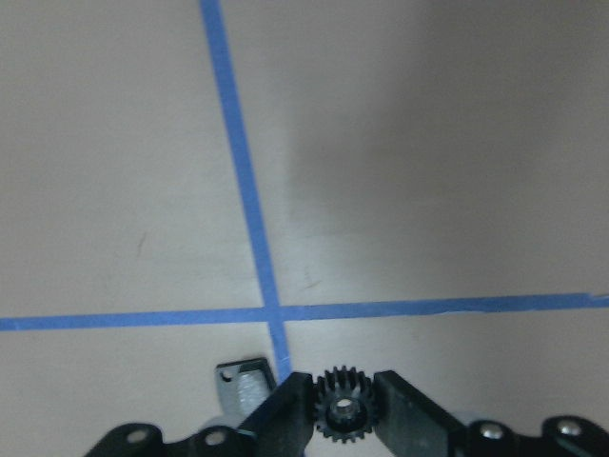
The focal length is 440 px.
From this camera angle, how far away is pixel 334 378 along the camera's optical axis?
0.146 metres

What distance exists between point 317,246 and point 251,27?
0.117 meters

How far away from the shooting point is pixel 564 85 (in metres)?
0.207

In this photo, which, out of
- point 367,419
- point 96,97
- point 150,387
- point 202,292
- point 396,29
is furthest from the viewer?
point 150,387

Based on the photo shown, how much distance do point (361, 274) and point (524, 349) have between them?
0.106 meters

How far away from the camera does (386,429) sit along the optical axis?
11.2 cm

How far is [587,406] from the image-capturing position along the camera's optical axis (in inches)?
10.45

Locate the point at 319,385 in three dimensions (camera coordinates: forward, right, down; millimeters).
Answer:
(142, 4, 50)

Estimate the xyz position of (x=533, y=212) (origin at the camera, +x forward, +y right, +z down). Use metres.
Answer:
(0.229, 0.117, -0.009)

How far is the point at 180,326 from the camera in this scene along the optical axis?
27.5 cm

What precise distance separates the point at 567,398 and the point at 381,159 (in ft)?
0.610

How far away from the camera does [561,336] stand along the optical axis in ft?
0.824

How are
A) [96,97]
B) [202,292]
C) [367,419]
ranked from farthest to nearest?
[202,292], [96,97], [367,419]

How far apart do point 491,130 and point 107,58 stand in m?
0.196

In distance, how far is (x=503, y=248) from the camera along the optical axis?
0.237 meters

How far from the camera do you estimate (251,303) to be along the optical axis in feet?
0.867

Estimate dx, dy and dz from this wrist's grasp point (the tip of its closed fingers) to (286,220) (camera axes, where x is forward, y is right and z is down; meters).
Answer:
(0.084, -0.024, -0.063)

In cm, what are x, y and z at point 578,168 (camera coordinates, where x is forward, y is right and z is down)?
(21.9, 13.5, -3.1)

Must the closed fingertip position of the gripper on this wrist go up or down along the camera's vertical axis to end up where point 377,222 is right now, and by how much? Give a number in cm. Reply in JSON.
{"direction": "up", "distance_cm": 6.2}

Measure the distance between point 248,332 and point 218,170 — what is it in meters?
0.102

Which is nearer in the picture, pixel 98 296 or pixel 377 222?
pixel 377 222

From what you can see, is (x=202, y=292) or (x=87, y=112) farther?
(x=202, y=292)

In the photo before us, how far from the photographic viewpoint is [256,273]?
0.844 ft

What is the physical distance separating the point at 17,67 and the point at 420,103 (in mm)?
209

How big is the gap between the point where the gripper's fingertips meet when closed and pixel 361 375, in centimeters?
1.9

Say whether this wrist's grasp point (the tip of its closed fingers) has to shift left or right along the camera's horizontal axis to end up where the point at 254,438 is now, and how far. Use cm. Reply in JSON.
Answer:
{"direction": "left", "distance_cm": 2.5}

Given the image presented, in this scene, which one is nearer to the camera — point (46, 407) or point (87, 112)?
point (87, 112)
